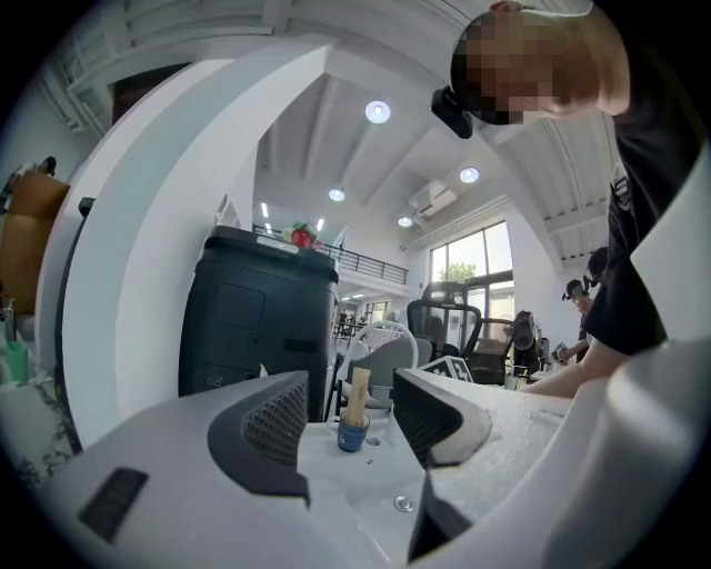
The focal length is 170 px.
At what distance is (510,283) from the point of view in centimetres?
360.9

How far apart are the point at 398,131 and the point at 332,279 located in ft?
16.589

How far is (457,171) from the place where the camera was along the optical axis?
13.041 feet

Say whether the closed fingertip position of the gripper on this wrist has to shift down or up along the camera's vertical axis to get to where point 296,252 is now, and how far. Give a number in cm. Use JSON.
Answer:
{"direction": "up", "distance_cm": 15.5}

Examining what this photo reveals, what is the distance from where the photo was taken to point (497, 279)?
396.5 cm

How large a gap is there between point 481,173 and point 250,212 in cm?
611.9

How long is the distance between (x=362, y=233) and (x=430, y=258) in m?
2.908

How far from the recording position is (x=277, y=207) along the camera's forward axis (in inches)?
215.78

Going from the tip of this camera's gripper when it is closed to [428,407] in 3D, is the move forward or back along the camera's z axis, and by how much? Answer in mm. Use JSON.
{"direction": "back", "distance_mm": 51}

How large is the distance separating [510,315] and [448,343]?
4.293 metres

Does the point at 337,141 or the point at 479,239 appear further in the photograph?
the point at 479,239

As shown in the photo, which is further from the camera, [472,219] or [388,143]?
[472,219]

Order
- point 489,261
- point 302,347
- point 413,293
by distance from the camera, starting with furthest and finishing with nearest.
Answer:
point 413,293 → point 489,261 → point 302,347

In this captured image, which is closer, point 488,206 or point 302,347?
point 302,347

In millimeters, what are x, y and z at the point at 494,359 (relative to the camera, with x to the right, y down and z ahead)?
(1277, 677, 1199)

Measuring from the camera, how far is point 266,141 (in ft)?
12.989

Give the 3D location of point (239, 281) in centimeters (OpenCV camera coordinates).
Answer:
(-36.1, -1.2, 46.4)

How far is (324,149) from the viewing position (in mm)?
4407

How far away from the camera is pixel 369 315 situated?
717.1 cm

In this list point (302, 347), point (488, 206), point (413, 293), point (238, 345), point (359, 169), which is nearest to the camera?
point (238, 345)

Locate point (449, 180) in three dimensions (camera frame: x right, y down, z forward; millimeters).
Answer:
(2942, -3289, 4338)

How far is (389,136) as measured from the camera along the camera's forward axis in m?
3.603

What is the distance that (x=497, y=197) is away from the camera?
3.469 metres

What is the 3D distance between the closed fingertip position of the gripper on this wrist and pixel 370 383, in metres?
0.692

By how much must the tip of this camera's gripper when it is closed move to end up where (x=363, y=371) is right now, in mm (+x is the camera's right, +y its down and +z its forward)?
(17, 192, 337)

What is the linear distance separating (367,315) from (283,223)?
16.283 ft

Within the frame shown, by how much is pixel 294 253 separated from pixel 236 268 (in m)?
0.198
